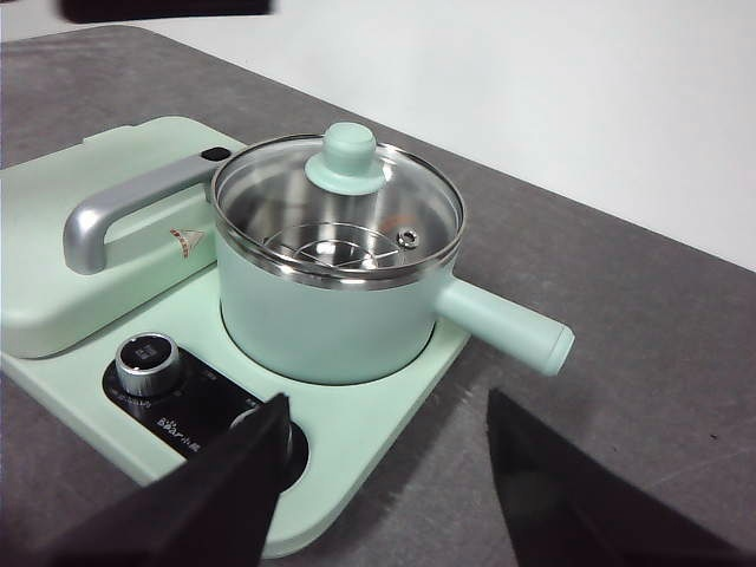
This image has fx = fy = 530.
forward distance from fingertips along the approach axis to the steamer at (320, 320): 16.3 centimeters.
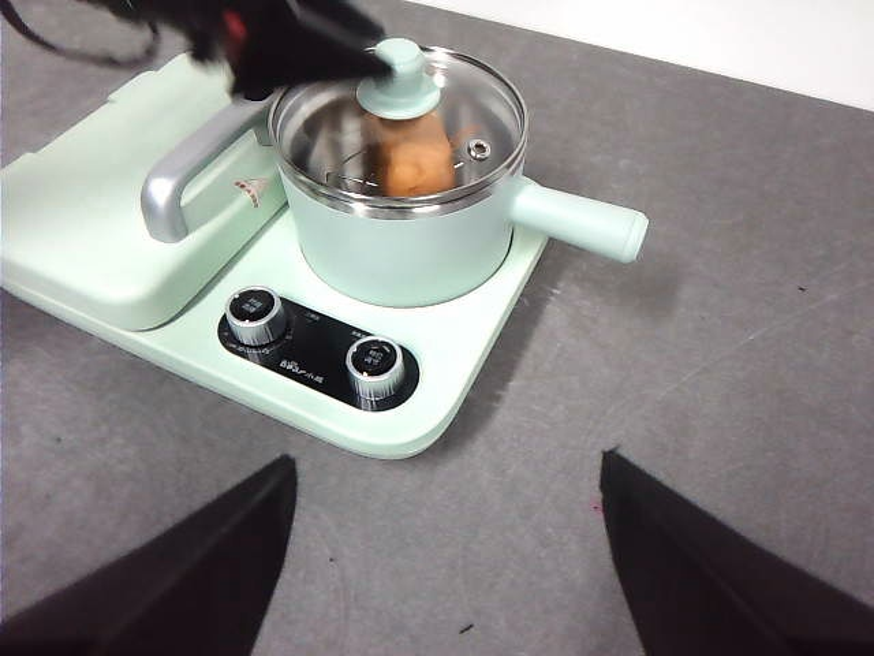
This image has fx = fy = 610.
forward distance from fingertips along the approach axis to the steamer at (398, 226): 23.7 centimeters.
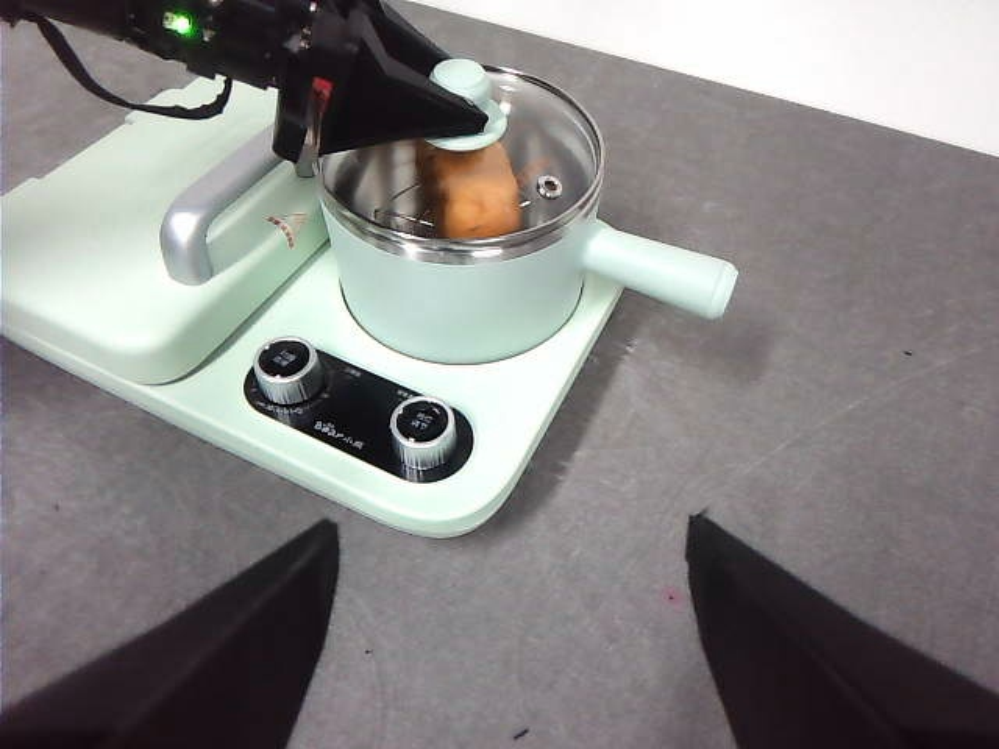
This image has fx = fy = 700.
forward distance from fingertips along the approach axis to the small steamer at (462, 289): 24.2 centimeters.
